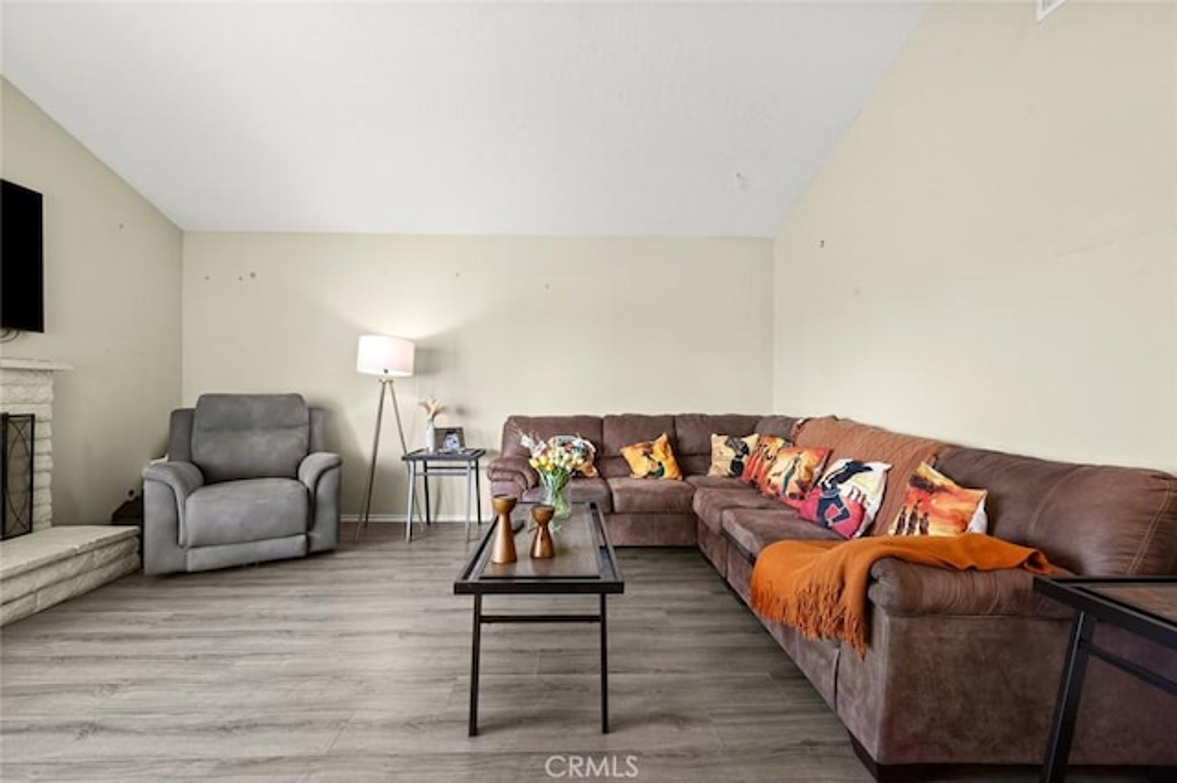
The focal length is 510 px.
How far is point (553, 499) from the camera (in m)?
2.352
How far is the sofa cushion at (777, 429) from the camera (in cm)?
386.7
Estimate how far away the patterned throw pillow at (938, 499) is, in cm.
191.7
